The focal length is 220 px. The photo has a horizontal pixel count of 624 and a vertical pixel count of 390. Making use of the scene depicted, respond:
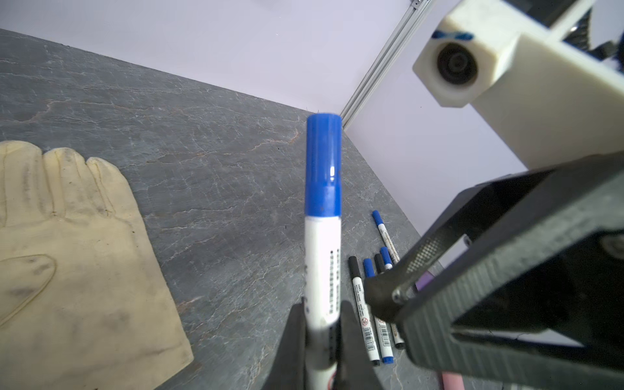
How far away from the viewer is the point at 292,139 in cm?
50.9

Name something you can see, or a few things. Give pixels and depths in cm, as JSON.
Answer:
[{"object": "white pen", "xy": [322, 263], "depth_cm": 7.8}, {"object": "blue pen cap", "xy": [323, 165], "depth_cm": 7.6}]

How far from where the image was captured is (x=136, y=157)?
279 mm

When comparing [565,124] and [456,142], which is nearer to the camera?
[565,124]

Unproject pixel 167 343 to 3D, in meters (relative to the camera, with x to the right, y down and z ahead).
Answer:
(-0.126, 0.120, 0.185)

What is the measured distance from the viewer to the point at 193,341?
0.651 feet

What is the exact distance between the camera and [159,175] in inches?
11.03

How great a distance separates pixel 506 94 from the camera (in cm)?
9.5

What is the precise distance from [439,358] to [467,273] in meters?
0.026

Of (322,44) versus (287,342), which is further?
(322,44)

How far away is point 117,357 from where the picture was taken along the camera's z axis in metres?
0.166

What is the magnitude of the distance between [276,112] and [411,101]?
0.387 meters

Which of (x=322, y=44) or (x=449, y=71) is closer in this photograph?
(x=449, y=71)

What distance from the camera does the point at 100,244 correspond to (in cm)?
20.2

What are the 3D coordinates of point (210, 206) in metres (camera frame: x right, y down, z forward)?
(-0.140, 0.018, 0.291)

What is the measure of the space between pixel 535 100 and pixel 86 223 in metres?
0.329

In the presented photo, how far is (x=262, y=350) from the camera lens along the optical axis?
22.3 centimetres

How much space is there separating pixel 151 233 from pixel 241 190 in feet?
0.418
